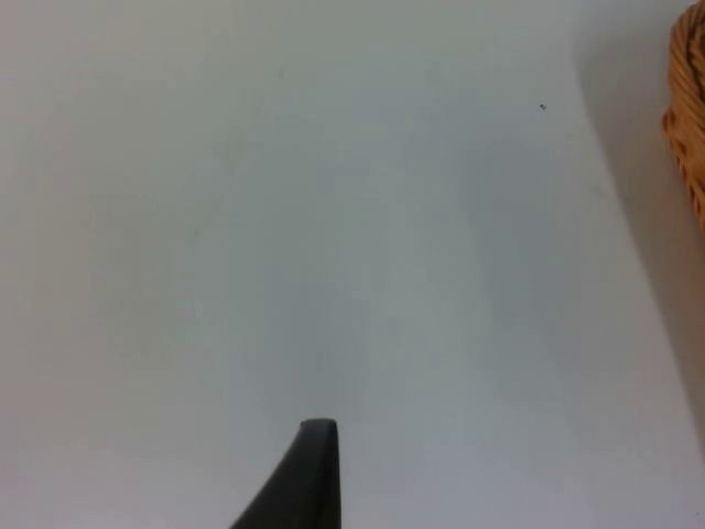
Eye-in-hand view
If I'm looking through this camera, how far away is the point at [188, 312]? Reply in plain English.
The point at [188, 312] appears at a camera distance of 14.2 inches.

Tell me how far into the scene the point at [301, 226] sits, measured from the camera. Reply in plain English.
The estimated depth of the point at [301, 226] from the camera is 14.8 inches.

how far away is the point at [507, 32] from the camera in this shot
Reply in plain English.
The point at [507, 32] sits 16.3 inches from the camera.

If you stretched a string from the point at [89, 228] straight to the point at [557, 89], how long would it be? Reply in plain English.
The segment joining the point at [89, 228] and the point at [557, 89] has a length of 11.1 inches.

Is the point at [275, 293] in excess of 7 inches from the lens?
Yep

